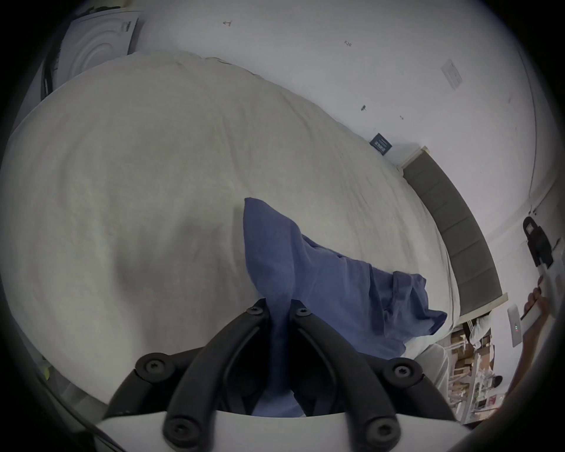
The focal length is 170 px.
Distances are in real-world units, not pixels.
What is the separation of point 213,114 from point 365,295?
0.387 metres

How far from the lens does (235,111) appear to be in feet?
0.940

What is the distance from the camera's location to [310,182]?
0.924 feet

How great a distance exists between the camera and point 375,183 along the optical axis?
19.52 inches

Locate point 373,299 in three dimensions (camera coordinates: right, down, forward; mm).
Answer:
(134, 107, 209)

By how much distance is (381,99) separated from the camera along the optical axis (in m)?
0.744

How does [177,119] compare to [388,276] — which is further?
[388,276]

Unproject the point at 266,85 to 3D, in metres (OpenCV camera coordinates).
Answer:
(-0.071, -0.604, 0.549)

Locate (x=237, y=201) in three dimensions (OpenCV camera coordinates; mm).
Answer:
(-52, -30, 187)

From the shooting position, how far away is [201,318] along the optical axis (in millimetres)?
114

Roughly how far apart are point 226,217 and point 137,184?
108 mm

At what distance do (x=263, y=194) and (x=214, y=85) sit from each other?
15.15 inches

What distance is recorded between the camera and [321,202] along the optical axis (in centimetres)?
27.2

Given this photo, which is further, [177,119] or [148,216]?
[177,119]

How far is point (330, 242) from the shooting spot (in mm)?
236

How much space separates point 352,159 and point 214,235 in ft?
1.661

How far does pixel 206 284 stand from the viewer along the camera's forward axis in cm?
13.0

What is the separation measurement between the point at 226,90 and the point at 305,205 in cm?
38.6

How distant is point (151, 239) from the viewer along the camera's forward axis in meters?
0.120

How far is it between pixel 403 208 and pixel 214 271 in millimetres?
685

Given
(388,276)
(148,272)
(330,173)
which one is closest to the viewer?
(148,272)

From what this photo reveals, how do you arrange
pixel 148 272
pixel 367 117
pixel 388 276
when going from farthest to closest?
1. pixel 367 117
2. pixel 388 276
3. pixel 148 272
